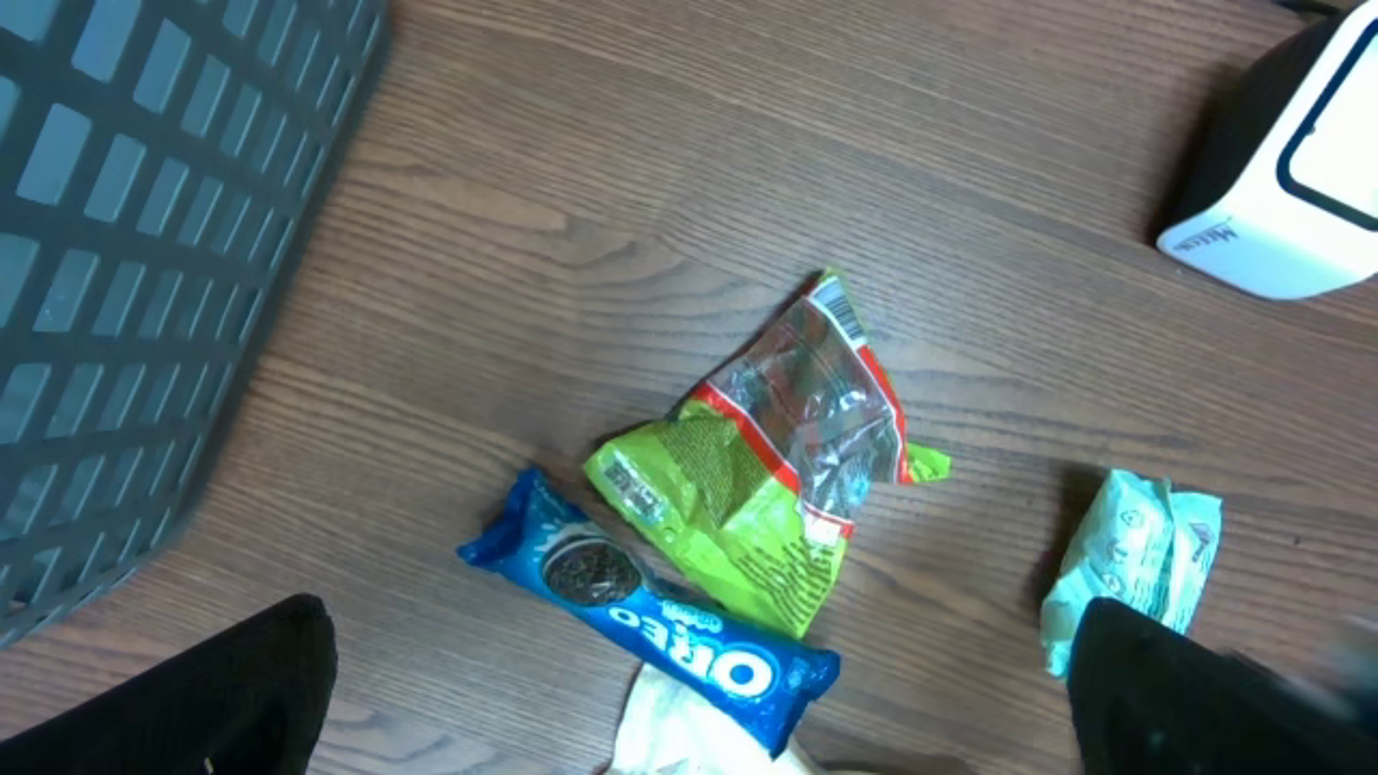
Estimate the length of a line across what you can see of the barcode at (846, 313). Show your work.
Real size ≈ 3.4 cm
Endpoints: (820, 284), (864, 334)
Size in the image = √((864 − 820)² + (334 − 284)²) = 67 px
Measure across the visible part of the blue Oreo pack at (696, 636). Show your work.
Real size ≈ 17.8 cm
Endpoints: (505, 514), (804, 705)
Size in the image = √((804 − 505)² + (705 − 514)²) = 355 px
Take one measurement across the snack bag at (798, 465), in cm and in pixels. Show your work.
Real size ≈ 13.9 cm
Endpoints: (674, 563), (891, 393)
Size in the image = √((891 − 674)² + (563 − 393)²) = 276 px
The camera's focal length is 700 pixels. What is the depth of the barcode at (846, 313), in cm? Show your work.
Distance = focal length × real size / size in the image = 700 × 3.4 / 67 = 35.5 cm
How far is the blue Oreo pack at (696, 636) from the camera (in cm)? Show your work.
Distance = focal length × real size / size in the image = 700 × 17.8 / 355 = 35.1 cm
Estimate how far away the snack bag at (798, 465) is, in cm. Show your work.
Distance = focal length × real size / size in the image = 700 × 13.9 / 276 = 35.3 cm
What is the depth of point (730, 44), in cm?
38.1
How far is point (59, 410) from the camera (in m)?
0.220
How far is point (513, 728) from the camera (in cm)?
37.5
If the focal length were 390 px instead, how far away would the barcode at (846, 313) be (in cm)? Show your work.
Distance = focal length × real size / size in the image = 390 × 3.4 / 67 = 19.8 cm
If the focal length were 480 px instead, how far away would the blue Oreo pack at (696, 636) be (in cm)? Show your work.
Distance = focal length × real size / size in the image = 480 × 17.8 / 355 = 24.1 cm
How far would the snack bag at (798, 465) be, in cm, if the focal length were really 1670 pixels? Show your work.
Distance = focal length × real size / size in the image = 1670 × 13.9 / 276 = 84.1 cm
